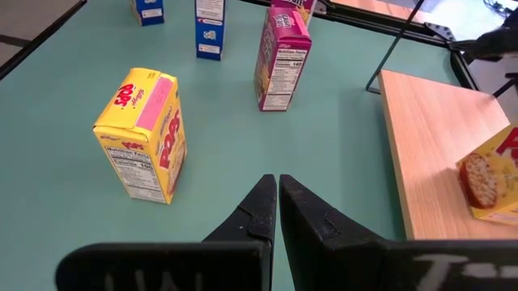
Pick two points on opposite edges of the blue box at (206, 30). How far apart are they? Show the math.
Actual span ≈ 4.2 cm
Endpoints: (196, 30), (223, 30)
Apparent span = 223 - 196 = 27 px
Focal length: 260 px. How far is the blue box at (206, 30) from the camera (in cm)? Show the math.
Distance from the camera = focal length * actual span / apparent span = 260 * 4.2 / 27 = 40.4 cm
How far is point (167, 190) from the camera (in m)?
0.264
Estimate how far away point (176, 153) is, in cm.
26.7
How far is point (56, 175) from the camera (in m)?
0.286
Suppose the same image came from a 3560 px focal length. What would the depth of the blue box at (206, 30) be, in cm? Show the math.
Distance from the camera = focal length * actual span / apparent span = 3560 * 4.2 / 27 = 553.8 cm
